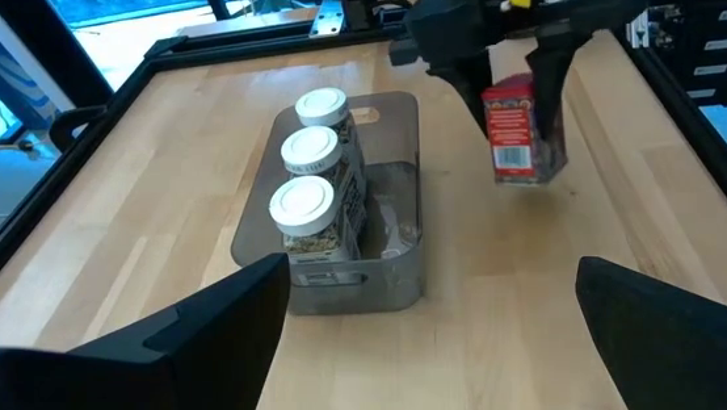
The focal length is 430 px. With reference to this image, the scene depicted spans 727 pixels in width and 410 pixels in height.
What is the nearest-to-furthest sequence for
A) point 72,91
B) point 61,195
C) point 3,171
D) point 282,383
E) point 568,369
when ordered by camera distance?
point 568,369, point 282,383, point 61,195, point 72,91, point 3,171

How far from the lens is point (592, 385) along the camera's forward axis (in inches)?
10.76

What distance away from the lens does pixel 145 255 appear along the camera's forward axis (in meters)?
0.440

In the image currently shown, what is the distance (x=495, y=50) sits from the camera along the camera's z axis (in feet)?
1.888

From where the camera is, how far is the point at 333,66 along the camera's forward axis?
63.1 centimetres

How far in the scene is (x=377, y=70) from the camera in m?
0.601

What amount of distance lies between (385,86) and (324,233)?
13.28 inches

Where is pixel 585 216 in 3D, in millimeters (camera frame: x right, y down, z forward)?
(196, 10, 364)

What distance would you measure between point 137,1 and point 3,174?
5.036 feet

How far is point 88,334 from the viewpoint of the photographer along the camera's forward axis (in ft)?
1.269

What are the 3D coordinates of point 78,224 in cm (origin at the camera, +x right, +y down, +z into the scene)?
(-32.4, 2.2, 49.6)

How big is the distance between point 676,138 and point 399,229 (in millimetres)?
292

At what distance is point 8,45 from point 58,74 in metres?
0.121

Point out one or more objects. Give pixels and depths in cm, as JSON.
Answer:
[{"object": "red spice tin", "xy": [516, 128], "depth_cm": 31.8}]

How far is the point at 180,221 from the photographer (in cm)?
46.5

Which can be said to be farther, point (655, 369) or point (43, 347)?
point (43, 347)

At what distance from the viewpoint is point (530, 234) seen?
36.3 cm

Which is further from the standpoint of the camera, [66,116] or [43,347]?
[66,116]
